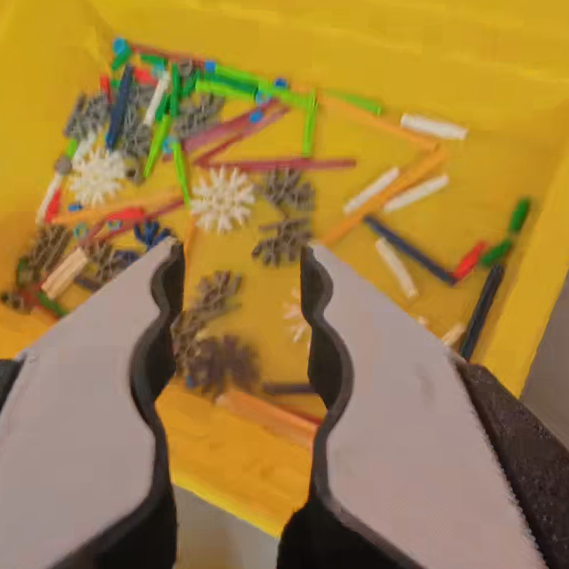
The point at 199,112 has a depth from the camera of 33.1 centimetres.
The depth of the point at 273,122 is 32.2 centimetres.
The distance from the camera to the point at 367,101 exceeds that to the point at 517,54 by 6.9 centimetres.
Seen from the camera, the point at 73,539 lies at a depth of 6.5 centimetres.
